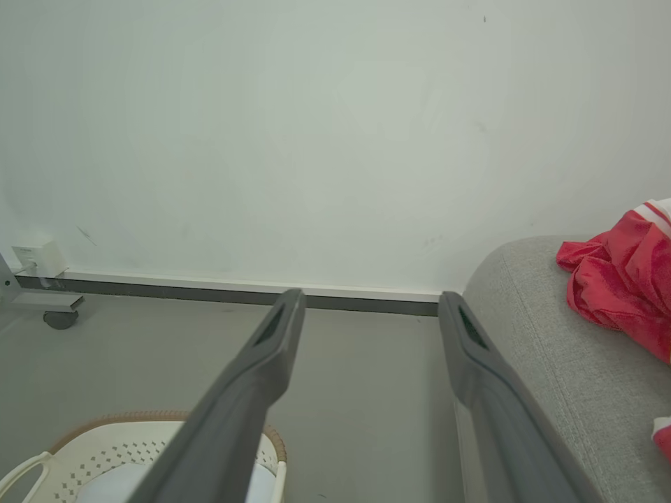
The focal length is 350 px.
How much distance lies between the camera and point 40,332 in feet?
2.77

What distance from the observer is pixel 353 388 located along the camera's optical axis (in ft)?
2.08

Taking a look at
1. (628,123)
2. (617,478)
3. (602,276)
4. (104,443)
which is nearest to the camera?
(617,478)

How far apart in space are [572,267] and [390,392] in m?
0.41

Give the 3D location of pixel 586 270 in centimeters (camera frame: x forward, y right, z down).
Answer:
(27.4, 21.9, 1.5)

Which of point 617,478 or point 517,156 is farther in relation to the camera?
point 517,156

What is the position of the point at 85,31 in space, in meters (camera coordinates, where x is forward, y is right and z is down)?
(0.650, -0.437, -0.386)

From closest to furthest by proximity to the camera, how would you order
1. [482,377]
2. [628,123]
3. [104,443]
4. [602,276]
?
[482,377] → [602,276] → [104,443] → [628,123]

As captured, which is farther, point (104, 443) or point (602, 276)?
point (104, 443)

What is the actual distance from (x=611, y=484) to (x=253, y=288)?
2.516ft

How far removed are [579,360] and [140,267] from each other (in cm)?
94.1

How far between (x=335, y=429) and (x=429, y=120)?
1.831 ft

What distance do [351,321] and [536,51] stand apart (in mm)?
624

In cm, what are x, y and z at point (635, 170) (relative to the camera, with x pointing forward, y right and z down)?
(55.0, 53.3, -14.9)

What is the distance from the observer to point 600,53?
491 mm

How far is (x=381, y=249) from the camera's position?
73.7 centimetres

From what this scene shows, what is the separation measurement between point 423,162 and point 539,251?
0.31 meters

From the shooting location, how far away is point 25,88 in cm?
72.7

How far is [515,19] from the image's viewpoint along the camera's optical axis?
501 millimetres

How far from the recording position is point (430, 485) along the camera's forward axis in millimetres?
466

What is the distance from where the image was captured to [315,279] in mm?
810

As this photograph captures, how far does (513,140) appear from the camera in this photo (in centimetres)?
57.9
